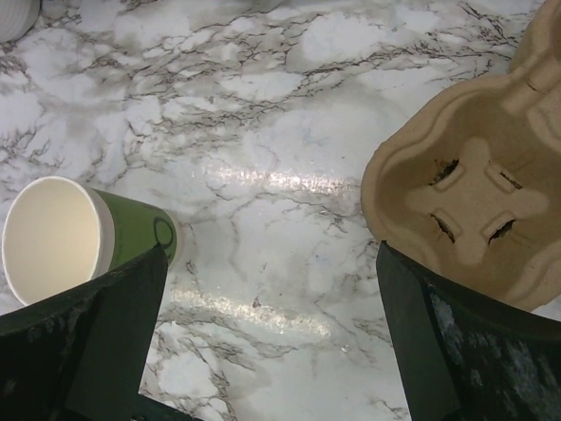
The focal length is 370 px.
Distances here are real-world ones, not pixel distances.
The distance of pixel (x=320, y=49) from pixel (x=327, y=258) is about 171 millimeters.
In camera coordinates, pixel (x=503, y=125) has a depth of 190 millimeters.
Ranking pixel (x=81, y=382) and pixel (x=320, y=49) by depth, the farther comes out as pixel (x=320, y=49).
